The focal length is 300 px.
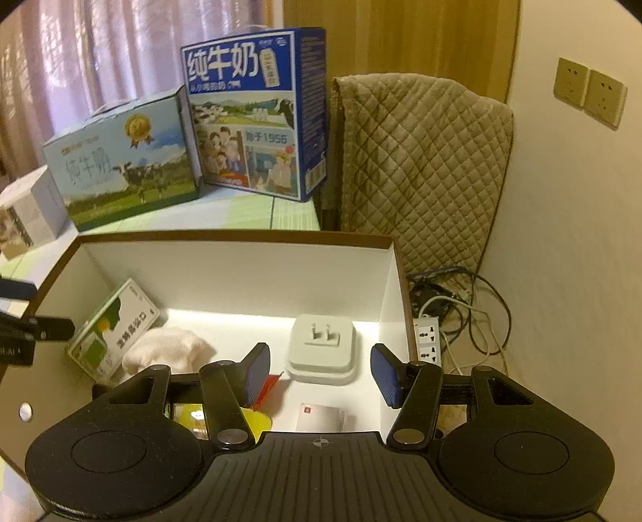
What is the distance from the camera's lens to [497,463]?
0.143 ft

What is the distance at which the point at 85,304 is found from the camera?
10.83 inches

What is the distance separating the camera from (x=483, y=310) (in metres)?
0.67

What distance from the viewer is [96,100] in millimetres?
951

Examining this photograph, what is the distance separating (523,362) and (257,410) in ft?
2.17

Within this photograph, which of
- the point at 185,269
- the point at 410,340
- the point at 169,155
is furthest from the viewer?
the point at 169,155

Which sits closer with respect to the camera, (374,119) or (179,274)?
(179,274)

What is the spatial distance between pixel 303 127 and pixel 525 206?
520 mm

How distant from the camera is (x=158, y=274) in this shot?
0.955 ft

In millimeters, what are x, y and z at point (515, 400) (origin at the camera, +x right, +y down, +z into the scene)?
(56, 35, 68)

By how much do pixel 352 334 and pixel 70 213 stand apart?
56.2cm

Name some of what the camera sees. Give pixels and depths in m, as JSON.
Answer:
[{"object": "green carton", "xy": [112, 325], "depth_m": 0.264}, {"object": "white plug adapter", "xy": [323, 347], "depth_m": 0.269}, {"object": "brown-rimmed white box", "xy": [241, 261], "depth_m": 0.269}, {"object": "white cloth", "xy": [169, 347], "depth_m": 0.247}, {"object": "power strip", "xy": [429, 337], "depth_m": 0.578}, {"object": "white tube carton", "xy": [321, 418], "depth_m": 0.224}]

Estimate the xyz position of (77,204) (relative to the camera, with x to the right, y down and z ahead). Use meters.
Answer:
(-0.458, -0.139, 0.417)

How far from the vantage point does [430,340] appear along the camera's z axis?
0.58 metres

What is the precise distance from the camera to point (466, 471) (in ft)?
0.14

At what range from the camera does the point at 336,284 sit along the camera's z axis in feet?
0.92

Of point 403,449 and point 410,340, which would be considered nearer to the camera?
point 403,449

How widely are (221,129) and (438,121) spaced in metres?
0.41
